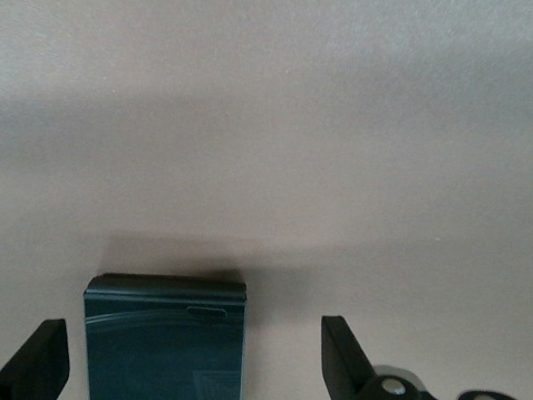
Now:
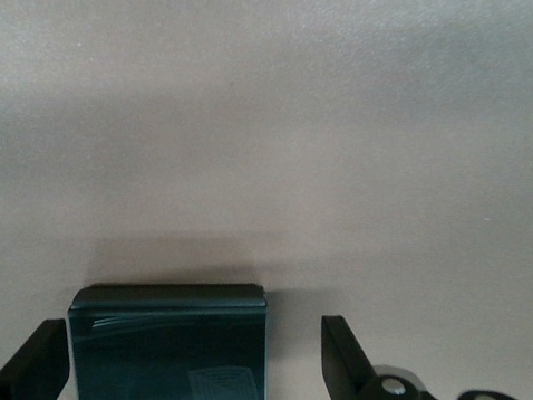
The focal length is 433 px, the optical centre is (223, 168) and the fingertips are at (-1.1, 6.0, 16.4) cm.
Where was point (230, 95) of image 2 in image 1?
[225, 104]
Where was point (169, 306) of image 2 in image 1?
[169, 296]
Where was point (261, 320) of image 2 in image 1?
[245, 310]
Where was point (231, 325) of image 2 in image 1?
[220, 317]
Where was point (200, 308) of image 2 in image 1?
[194, 299]
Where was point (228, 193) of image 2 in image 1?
[221, 192]
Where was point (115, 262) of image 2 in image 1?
[123, 253]
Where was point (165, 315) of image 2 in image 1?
[165, 303]
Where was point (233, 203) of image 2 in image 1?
[226, 201]
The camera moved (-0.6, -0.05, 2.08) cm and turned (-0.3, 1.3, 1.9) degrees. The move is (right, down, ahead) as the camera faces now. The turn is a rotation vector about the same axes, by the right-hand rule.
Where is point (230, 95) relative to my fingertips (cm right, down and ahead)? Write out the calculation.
In image 1: (225, 104)
Lens distortion: small
Corrected for the turn = (225, 104) rotated by (0.3, -1.3, -1.9) degrees = (213, 102)
Disparity in x = 213 - 230 = -17 px
Pixels from centre = 213 - 223 = -10 px
Depth = (focal length * move right - pixels from centre * move ahead) / disparity = (433 * (-0.6) - (-10) * 2.08) / (-17) = (-259.8 - (-20.8)) / (-17) = -239 / (-17) = 14.1 cm
Right of the camera = (x - centre x) * depth / focal length = (230 - 223) * 14.1 / 433 = 0.2 cm
Down from the camera = (y - centre y) * depth / focal length = (95 - 168) * 14.1 / 433 = -2.4 cm
From the fingertips = (right, down, depth) - fingertips = (0.2, -2.4, 14.1) - (-1.1, 6.0, 16.4) = (1.3, -8.4, -2.3) cm
If I closed now, would that point be between the fingertips? no
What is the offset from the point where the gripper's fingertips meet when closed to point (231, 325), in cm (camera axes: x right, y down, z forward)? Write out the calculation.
In image 1: (220, 317)
Lens distortion: small
Corrected for the turn = (220, 317) rotated by (0.3, -1.3, -1.9) degrees = (215, 315)
Disparity in x = 215 - 231 = -16 px
Pixels from centre = 215 - 223 = -8 px
Depth = (focal length * move right - pixels from centre * move ahead) / disparity = (433 * (-0.6) - (-8) * 2.08) / (-16) = (-259.8 - (-16.64)) / (-16) = -243.16 / (-16) = 15.2 cm
Right of the camera = (x - centre x) * depth / focal length = (231 - 223) * 15.2 / 433 = 0.3 cm
Down from the camera = (y - centre y) * depth / focal length = (325 - 168) * 15.2 / 433 = 5.5 cm
From the fingertips = (right, down, depth) - fingertips = (0.3, 5.5, 15.2) - (-1.1, 6.0, 16.4) = (1.4, -0.5, -1.2) cm
If I closed now, would that point be between the fingertips? yes
